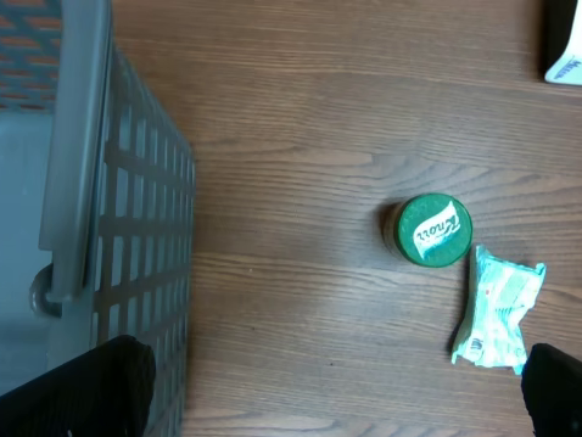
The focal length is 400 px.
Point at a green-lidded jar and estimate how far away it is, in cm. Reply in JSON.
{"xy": [427, 227], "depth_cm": 33.6}
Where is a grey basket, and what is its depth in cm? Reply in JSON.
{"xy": [68, 164], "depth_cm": 14.8}
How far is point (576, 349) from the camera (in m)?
0.43
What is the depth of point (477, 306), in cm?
39.3
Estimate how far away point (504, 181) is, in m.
0.43
